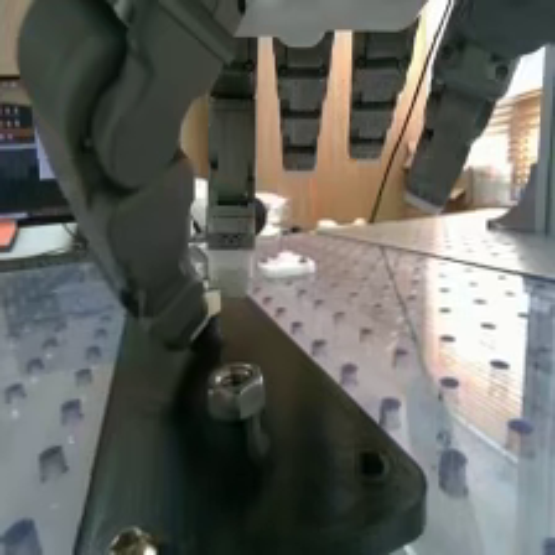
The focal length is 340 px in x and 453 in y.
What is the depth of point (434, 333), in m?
0.154
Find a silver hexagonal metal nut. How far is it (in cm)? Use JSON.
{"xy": [236, 392], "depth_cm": 7.5}
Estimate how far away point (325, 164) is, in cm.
288.0
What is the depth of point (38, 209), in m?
0.958
